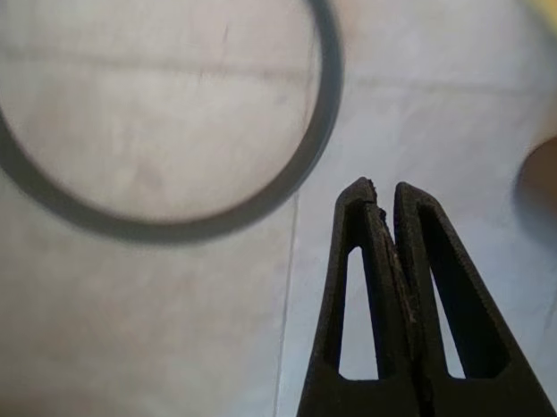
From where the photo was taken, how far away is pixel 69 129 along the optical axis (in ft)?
1.413

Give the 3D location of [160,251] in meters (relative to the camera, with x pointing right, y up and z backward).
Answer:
(-0.096, -0.035, -0.484)

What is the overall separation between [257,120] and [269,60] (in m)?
0.047

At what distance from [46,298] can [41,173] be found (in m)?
0.106

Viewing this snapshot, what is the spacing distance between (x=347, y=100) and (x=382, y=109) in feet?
0.103

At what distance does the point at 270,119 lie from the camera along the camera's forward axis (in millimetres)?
456

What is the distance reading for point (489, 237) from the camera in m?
0.546

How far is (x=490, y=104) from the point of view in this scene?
487mm

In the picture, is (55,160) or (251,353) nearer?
(55,160)

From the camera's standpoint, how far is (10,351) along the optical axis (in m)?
0.492

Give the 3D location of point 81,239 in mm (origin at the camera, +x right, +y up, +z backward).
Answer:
(-152, -25, -466)

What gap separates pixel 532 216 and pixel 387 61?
7.72 inches

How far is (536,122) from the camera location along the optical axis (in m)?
0.503

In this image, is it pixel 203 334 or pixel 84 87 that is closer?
pixel 84 87

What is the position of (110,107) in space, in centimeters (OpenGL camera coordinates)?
(-11.9, 7.2, -43.0)

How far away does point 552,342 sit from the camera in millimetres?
626

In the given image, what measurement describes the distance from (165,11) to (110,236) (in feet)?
0.578

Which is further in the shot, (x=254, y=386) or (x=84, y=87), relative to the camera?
(x=254, y=386)

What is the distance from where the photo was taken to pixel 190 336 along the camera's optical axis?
52.1 centimetres

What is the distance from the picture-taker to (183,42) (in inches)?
16.57

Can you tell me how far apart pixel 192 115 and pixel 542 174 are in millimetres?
303
